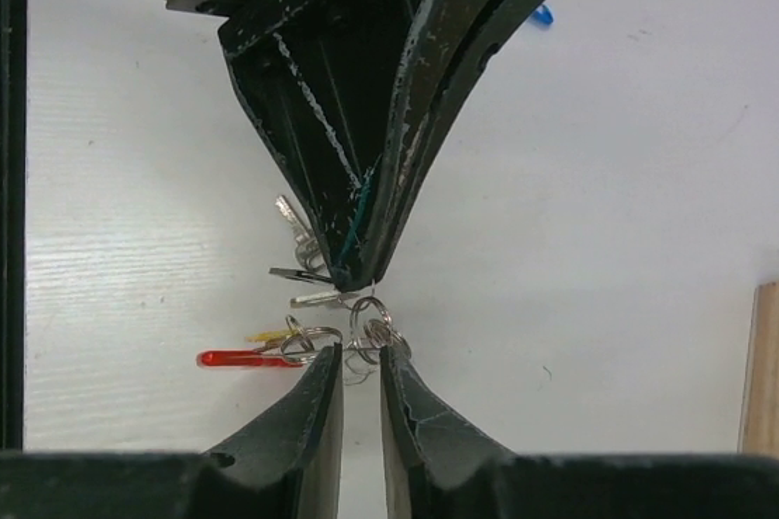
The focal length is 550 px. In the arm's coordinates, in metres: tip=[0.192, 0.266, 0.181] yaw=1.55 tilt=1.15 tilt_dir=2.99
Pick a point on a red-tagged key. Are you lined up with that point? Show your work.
Red-tagged key: at (215, 358)
Where the gripper would land if it went straight down: (277, 392)
Gap right in the picture ≈ -0.034 m
Gap up in the picture ≈ 0.018 m
Picture right, in the arm's axes = (cos(yaw), sin(yaw)) = (cos(1.55), sin(1.55)) = (0.021, 1.000)
Picture up, in the arm's axes = (-sin(yaw), cos(yaw)) = (-1.000, 0.021)
Move = gap right × picture right + gap up × picture up = -0.034 × (0.021, 1.000) + 0.018 × (-1.000, 0.021) = (-0.019, -0.034) m
Target = tip + move = (0.192, 0.266) + (-0.019, -0.034) = (0.173, 0.232) m
Length of the move = √((-0.019)² + (-0.034)²) = 0.039 m
Lined up (within 0.02 m)? 0.039 ≥ 0.02, so no
